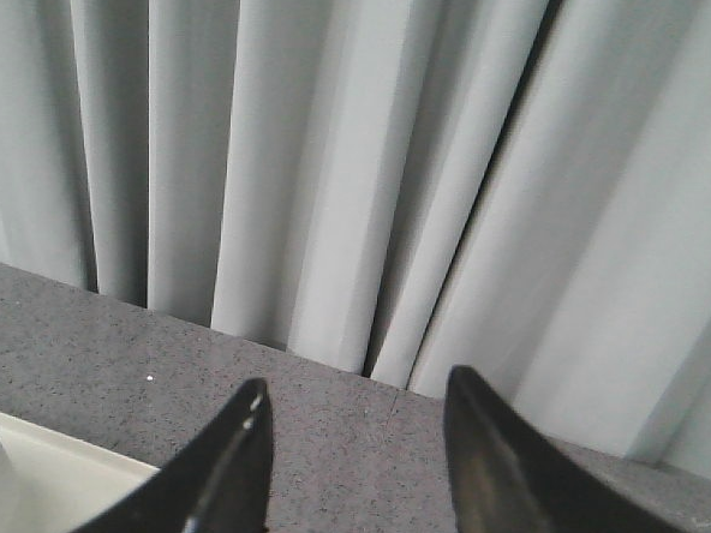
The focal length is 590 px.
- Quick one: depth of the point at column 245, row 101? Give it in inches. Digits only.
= 21.3
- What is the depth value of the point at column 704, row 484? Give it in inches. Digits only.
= 24.3
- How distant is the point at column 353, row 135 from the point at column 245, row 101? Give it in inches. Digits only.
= 4.1
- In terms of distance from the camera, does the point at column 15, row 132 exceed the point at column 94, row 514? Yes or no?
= yes
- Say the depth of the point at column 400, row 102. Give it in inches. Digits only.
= 20.2
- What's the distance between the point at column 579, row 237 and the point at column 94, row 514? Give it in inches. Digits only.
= 19.1
